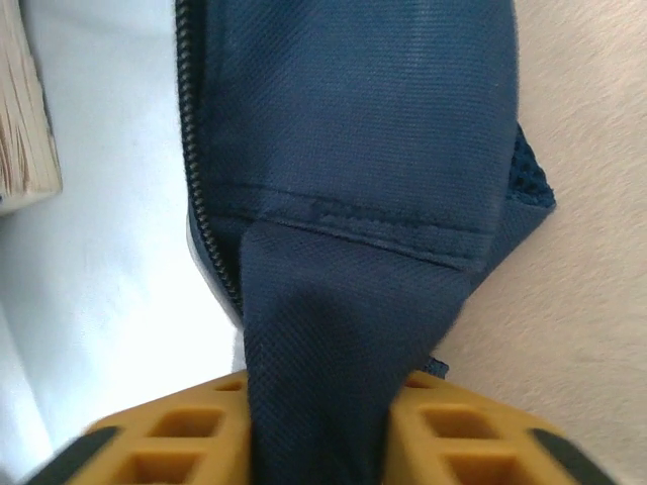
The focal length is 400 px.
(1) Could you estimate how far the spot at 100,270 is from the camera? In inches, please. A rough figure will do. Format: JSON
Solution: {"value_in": 7}
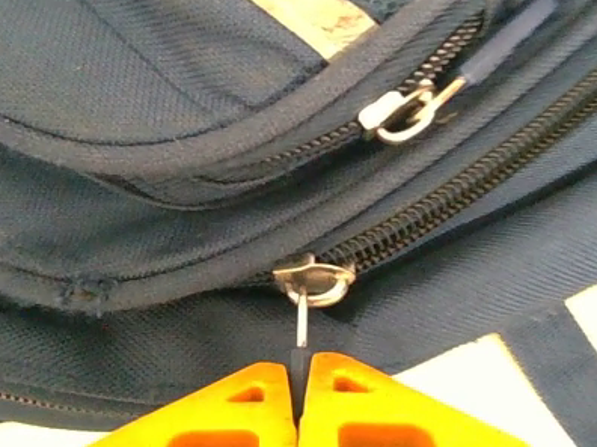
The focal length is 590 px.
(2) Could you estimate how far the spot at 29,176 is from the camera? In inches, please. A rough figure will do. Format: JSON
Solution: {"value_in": 4}
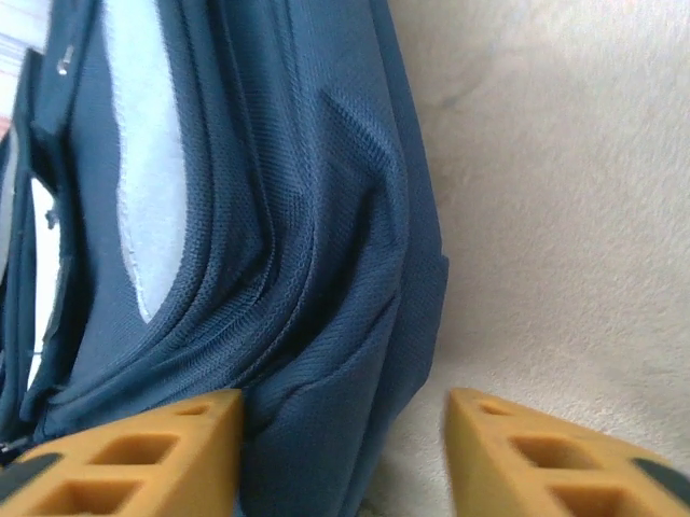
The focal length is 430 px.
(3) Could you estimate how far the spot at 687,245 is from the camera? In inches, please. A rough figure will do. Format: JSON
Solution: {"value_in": 4}
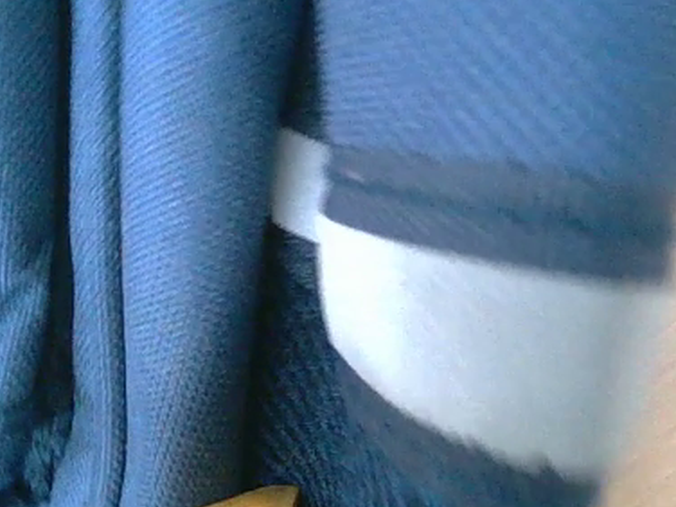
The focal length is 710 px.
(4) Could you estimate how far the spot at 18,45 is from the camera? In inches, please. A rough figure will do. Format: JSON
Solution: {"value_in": 3}
